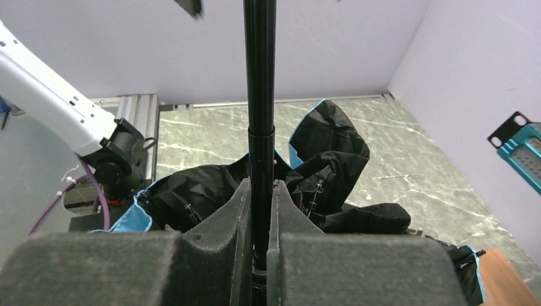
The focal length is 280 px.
Give me the range from the camera to the canopy @ (332, 140).
around 29.0 centimetres
How far apart are the surface at (46, 195) and the canopy @ (332, 140) in real space, point to point?
around 53.5 centimetres
From this vantage point, how far off is the surface at (462, 101)?
around 66.1 centimetres
Now find how far the surface at (201, 140) is from the surface at (383, 19).
around 56.5 centimetres
Guess how far the surface at (201, 140) is from the lens.
around 64.9 centimetres
Which would the camera see as farther away: the surface at (383, 19) or the surface at (504, 236)?
the surface at (383, 19)
Q: distance between the surface at (437, 146) and the surface at (462, 101)?
around 13.2 centimetres
